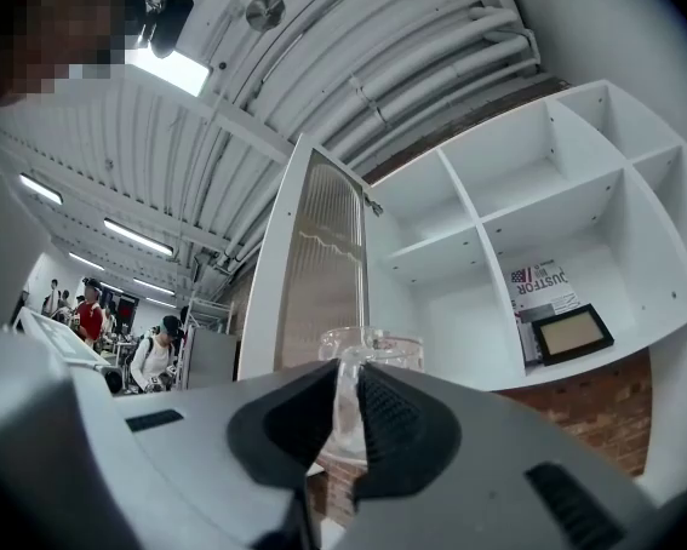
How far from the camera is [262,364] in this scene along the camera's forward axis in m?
0.225

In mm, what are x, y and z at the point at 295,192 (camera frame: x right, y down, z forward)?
(-105, -178, 366)

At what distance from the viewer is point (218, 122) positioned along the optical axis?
958 mm

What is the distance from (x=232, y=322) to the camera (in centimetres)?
253.0

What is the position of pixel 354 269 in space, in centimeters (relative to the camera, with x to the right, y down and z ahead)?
(2.6, -1.3, 42.8)

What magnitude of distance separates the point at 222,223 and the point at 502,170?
298.8 cm

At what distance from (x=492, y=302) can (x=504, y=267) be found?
110mm

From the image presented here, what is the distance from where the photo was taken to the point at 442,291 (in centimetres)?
57.3

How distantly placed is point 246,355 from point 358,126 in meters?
1.270

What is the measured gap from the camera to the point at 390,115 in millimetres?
827

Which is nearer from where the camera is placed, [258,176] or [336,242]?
[336,242]

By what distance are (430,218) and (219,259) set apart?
2906 millimetres

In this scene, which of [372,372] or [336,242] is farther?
[336,242]

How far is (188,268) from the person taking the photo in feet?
10.259

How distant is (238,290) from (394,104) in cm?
307.9

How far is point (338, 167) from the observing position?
0.528 meters

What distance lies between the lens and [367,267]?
468 mm

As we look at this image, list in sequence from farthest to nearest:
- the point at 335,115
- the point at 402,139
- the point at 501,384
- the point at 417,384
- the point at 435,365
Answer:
the point at 402,139, the point at 335,115, the point at 435,365, the point at 501,384, the point at 417,384

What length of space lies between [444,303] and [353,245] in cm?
36.9

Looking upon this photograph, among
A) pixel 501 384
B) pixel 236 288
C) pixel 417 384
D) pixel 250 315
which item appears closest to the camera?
pixel 417 384

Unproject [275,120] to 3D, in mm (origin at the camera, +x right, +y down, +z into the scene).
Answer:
(-568, -1268, 1181)

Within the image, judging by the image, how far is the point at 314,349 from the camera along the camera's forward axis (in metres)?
0.290

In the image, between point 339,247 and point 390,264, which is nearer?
point 339,247
